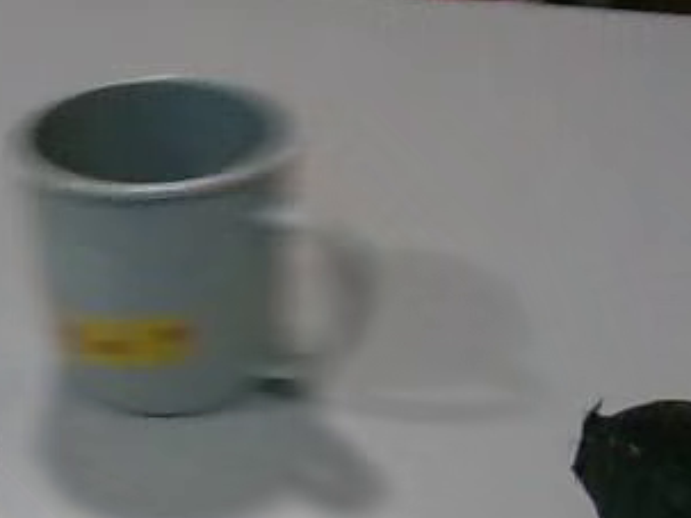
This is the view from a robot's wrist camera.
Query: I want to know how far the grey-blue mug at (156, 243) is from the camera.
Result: About 23.9 centimetres.
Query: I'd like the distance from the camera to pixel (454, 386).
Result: About 28.8 centimetres.
